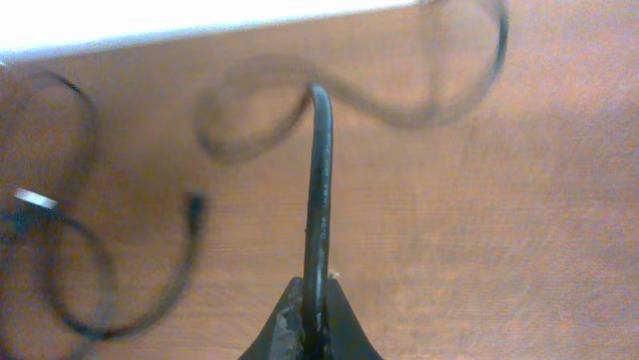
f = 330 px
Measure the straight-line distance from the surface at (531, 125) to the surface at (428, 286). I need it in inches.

approx 5.7 inches

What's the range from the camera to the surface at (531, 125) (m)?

Around 0.244 metres.

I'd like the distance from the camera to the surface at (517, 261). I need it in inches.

Around 8.5 inches.

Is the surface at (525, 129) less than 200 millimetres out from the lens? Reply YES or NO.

NO

